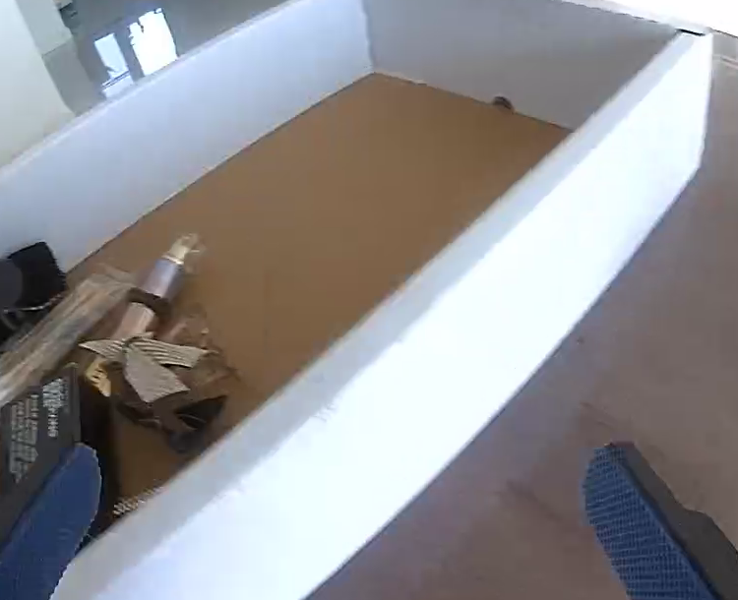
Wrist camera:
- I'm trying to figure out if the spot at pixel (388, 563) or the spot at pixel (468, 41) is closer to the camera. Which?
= spot at pixel (388, 563)
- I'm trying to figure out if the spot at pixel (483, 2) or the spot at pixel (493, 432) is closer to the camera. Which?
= spot at pixel (493, 432)
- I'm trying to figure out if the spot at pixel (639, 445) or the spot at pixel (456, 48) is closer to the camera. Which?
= spot at pixel (639, 445)
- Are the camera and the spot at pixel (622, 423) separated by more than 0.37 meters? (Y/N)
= N
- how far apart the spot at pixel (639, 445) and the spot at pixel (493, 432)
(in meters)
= 0.073
